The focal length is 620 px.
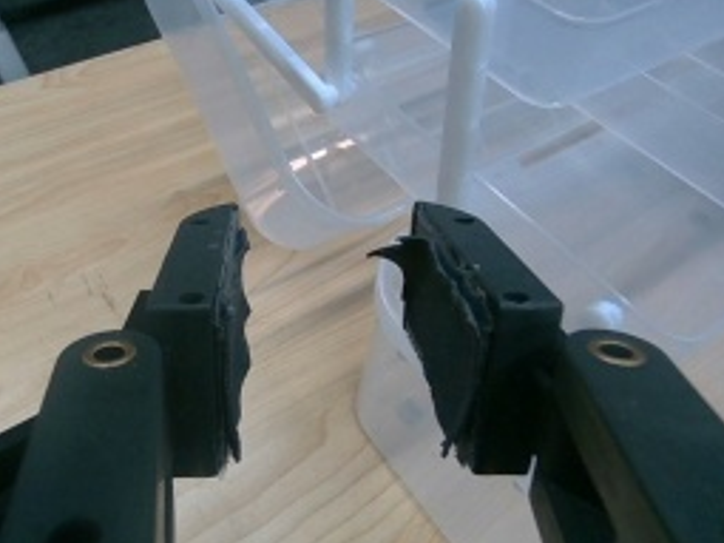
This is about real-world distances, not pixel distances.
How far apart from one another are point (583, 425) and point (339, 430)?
0.237 meters

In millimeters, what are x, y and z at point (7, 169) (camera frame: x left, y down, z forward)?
(229, -66, 368)

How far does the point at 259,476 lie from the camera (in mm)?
278

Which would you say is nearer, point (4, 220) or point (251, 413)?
point (251, 413)

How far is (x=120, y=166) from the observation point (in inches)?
15.15

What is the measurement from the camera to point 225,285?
85 mm

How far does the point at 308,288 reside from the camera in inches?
13.71

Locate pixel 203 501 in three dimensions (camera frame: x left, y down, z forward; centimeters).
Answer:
(7.1, 10.2, 26.6)

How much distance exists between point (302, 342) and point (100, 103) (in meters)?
0.242

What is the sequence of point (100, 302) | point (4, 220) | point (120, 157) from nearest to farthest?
point (100, 302) → point (4, 220) → point (120, 157)

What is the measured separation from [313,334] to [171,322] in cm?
25.5

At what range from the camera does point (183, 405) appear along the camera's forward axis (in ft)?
0.260

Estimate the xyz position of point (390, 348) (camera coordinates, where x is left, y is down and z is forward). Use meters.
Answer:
(-0.010, 0.030, 0.244)

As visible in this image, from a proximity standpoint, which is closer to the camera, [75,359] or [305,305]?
[75,359]

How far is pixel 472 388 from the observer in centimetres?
8.6

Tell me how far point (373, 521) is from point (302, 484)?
35 mm

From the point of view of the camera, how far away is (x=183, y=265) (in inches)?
3.39

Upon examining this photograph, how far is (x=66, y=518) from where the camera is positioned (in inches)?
1.88

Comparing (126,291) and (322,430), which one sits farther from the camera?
(126,291)

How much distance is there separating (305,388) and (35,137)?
25.5 centimetres

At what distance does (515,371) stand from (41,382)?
0.896ft

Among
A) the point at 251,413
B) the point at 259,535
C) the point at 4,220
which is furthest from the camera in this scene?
the point at 4,220

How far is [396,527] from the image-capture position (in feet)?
0.904
